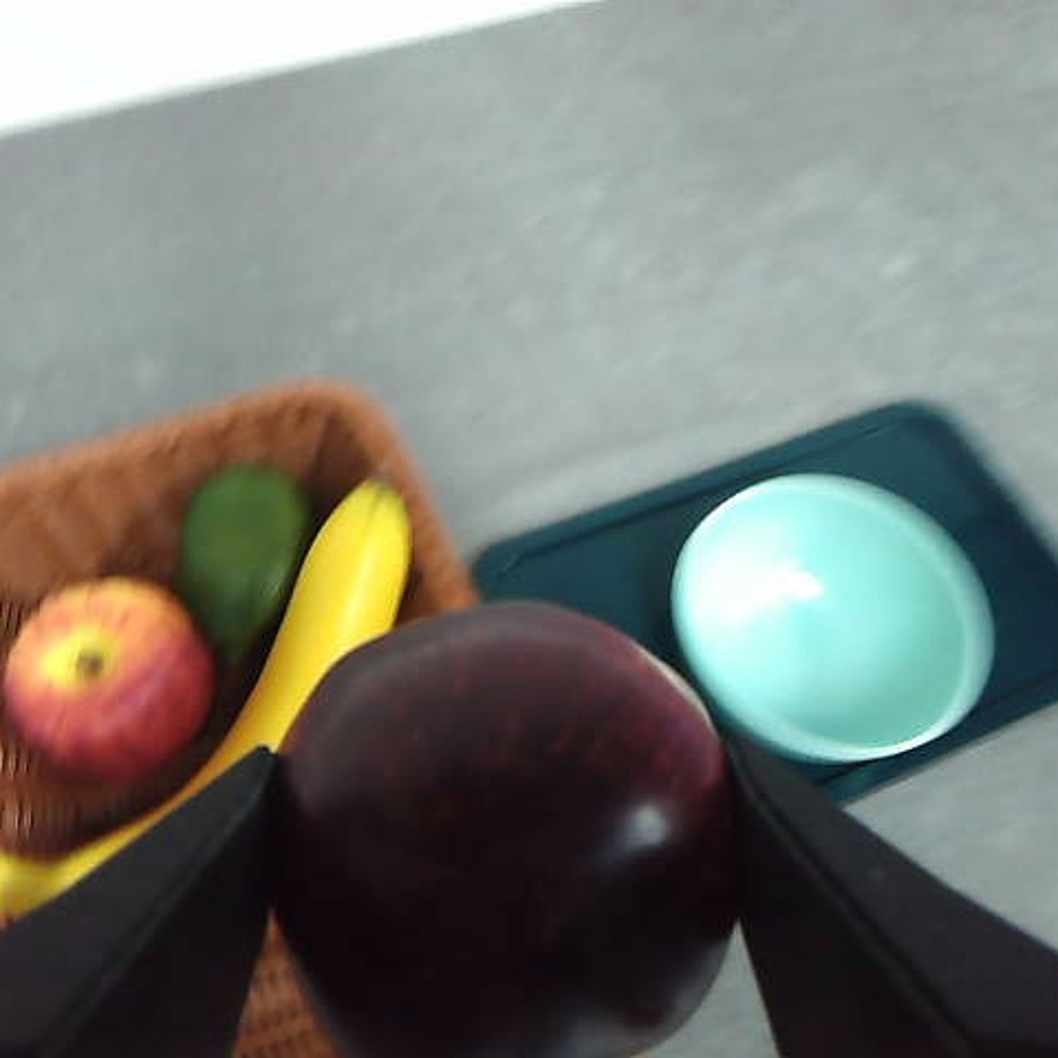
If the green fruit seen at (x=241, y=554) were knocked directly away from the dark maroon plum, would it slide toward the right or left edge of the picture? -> left
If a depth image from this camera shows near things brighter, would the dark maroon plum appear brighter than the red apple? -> yes
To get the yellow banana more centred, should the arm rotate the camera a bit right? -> no
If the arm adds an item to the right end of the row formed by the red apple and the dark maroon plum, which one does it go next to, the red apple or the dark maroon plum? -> the dark maroon plum
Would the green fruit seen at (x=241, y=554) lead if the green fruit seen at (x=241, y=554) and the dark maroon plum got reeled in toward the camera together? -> no
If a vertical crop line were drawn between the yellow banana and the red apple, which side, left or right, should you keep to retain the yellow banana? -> right
